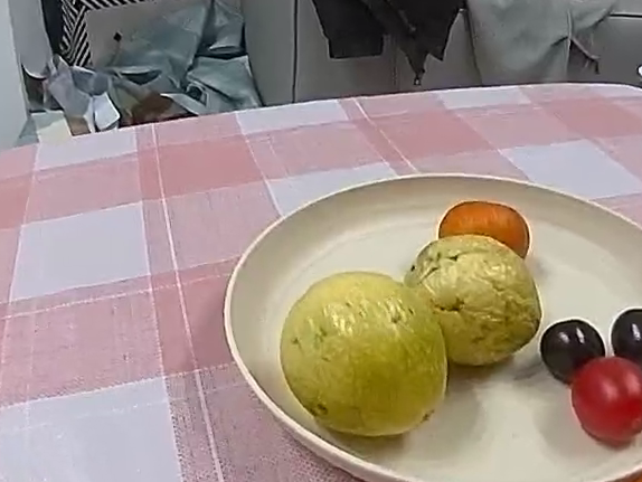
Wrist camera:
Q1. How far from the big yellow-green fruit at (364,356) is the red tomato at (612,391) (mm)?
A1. 85 mm

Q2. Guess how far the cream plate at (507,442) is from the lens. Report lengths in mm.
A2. 232 mm

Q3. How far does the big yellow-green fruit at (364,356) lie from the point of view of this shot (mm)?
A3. 205 mm

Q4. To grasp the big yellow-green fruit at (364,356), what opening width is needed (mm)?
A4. 53 mm

